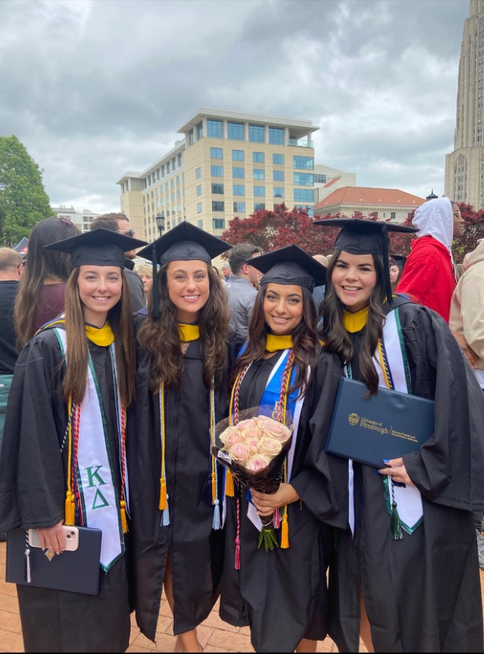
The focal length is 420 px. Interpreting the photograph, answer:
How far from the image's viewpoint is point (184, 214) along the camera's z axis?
62.6 m

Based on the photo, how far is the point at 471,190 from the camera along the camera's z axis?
6272cm

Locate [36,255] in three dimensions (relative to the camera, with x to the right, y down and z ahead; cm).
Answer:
(-126, -44, 260)

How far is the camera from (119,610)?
2066 mm

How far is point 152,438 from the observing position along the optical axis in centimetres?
218

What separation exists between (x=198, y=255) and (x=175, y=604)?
186cm

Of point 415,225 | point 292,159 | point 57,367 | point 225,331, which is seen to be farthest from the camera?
point 292,159

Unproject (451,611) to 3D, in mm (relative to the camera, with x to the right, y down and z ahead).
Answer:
(939, 1277, 1898)

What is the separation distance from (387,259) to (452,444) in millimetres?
901

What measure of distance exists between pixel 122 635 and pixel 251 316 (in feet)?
5.68

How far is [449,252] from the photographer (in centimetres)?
347

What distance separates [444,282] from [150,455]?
2.58 metres

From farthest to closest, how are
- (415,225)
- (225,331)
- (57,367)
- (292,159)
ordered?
(292,159) > (415,225) > (225,331) > (57,367)

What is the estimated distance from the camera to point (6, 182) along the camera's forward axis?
24266mm

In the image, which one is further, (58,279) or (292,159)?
(292,159)

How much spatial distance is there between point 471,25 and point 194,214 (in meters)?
56.1

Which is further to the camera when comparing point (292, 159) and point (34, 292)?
point (292, 159)

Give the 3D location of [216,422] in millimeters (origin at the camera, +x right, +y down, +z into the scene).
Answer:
(-134, 502, 2227)

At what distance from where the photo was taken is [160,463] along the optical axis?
219cm

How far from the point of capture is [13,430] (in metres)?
1.92

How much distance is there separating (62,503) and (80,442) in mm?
278

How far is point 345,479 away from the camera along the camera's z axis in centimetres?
200
